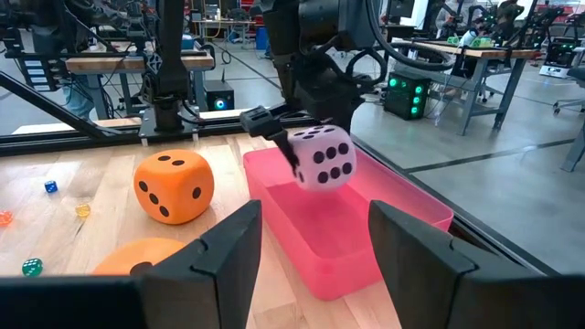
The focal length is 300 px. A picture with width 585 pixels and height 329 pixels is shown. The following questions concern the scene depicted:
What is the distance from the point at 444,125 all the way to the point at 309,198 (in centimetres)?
336.8

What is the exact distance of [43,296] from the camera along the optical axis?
0.114 ft

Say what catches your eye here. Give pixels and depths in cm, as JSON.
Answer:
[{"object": "pale pink die", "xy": [322, 155], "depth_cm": 38.2}, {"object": "tray", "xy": [338, 219], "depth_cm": 43.1}]

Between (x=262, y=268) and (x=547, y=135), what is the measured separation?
13.077ft

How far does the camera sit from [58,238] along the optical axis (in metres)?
0.377

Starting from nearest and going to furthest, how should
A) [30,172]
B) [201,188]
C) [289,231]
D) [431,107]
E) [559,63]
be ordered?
[289,231] → [201,188] → [30,172] → [431,107] → [559,63]

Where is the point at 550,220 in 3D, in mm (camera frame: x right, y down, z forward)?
(1642, 369, 1863)

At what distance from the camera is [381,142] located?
2.899 metres

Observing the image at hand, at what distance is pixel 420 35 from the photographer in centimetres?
335.8

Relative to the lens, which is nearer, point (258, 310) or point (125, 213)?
point (258, 310)

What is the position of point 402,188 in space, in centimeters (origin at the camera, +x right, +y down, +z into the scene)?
(15.6, 3.7, 41.6)

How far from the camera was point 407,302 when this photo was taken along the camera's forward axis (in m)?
0.080

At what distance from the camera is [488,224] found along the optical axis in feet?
5.882

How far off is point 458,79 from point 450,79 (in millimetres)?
85

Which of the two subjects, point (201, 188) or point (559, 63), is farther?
point (559, 63)

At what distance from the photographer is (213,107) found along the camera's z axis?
261.0 centimetres

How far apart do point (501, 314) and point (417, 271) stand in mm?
26

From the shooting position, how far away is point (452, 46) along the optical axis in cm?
288.1
